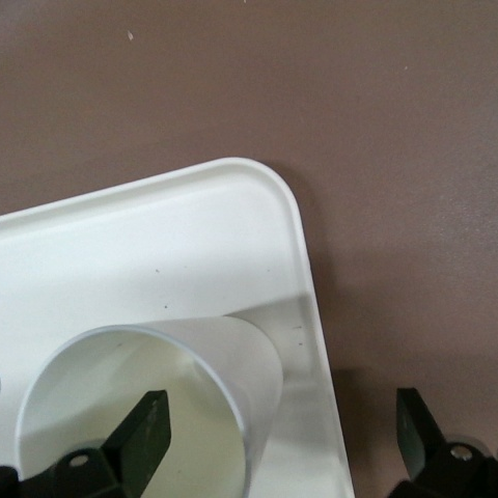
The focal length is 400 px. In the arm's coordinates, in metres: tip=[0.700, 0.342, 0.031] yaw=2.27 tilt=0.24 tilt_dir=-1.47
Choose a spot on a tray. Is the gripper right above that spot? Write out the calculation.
Tray: pixel (196, 241)
Where the gripper would land: (282, 396)
Offset right in the picture: about -0.052 m
Offset up in the picture: about 0.066 m
Picture right, in the arm's axes = (cos(yaw), sin(yaw)) = (cos(2.27), sin(2.27)) = (-0.644, 0.765)
Picture up, in the arm's axes = (-sin(yaw), cos(yaw)) = (-0.765, -0.644)
Move = offset right * picture right + offset up * picture up = -0.052 * (-0.644, 0.765) + 0.066 * (-0.765, -0.644) = (-0.017, -0.082) m
Goal = tip + move = (0.700, 0.342) + (-0.017, -0.082) = (0.683, 0.260) m
Length of the move = sqrt((-0.017)^2 + (-0.082)^2) = 0.084 m
Lined up (within 0.02 m)? 0.084 >= 0.02, so no
